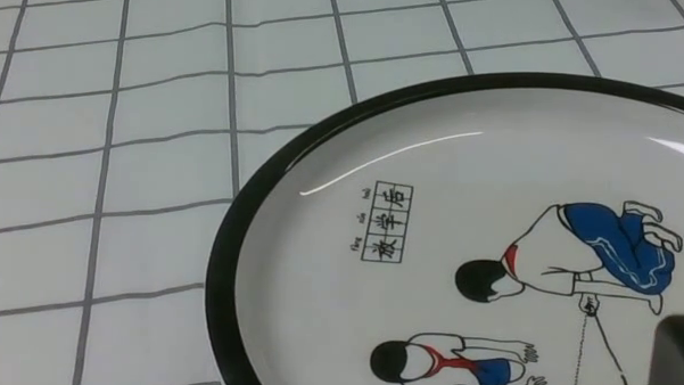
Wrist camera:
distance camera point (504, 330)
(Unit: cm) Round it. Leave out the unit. 29
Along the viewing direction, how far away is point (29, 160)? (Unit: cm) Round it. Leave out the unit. 38
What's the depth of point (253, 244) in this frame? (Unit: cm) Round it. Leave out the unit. 31
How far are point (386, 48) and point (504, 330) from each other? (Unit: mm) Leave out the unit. 163
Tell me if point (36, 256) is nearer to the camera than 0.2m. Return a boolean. False
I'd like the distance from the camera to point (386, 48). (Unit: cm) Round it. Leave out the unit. 42
